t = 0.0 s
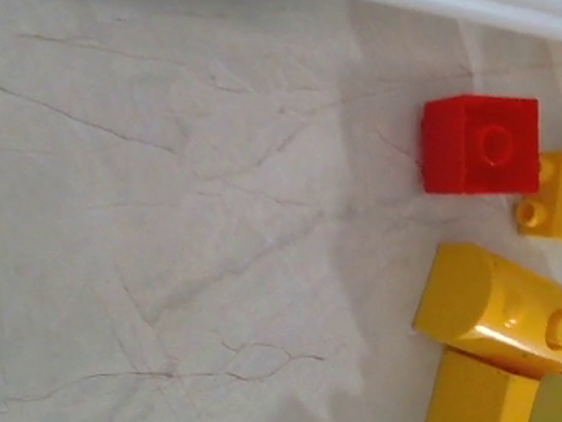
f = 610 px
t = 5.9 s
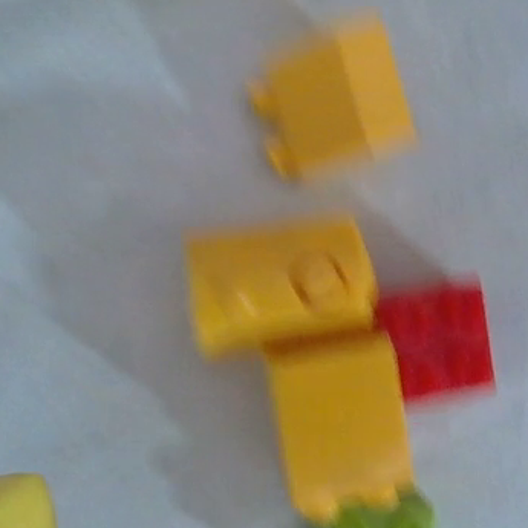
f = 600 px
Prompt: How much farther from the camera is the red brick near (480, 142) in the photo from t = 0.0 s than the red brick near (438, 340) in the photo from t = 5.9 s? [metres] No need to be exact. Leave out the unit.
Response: 0.03

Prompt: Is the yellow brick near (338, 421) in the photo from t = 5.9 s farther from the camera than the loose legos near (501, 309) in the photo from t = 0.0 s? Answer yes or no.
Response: No.

